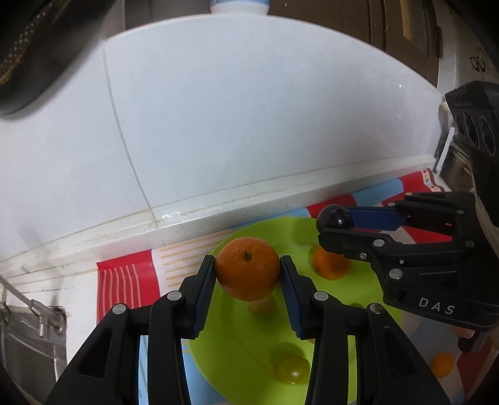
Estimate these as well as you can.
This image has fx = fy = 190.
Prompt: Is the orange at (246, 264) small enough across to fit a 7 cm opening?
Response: yes

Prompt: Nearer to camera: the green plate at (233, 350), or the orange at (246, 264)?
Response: orange

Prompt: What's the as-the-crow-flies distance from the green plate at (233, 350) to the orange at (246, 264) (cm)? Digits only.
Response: 10.3

